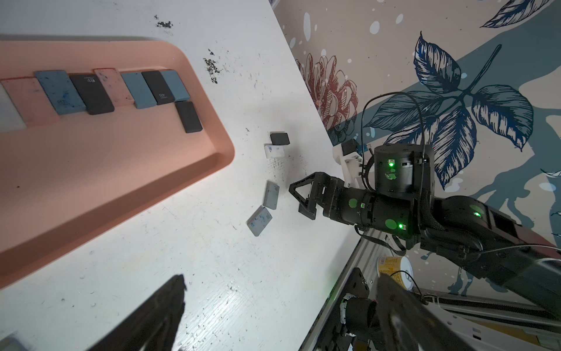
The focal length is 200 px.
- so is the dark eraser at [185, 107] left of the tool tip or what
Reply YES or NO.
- YES
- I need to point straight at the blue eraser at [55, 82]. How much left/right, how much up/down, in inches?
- 9.7 inches to the left / 2.9 inches up
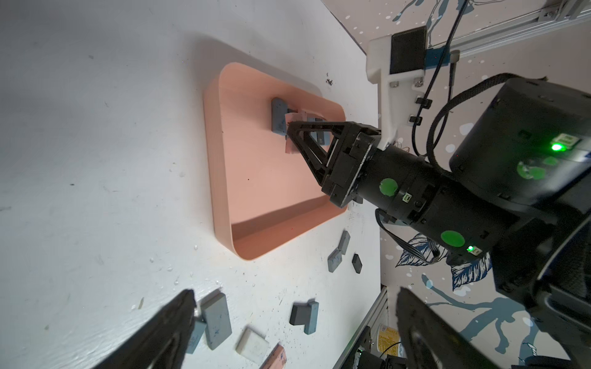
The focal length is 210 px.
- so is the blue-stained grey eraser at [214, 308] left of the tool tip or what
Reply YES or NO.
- YES
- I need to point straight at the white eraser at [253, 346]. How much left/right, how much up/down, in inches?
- 2.0 inches to the left / 7.8 inches down
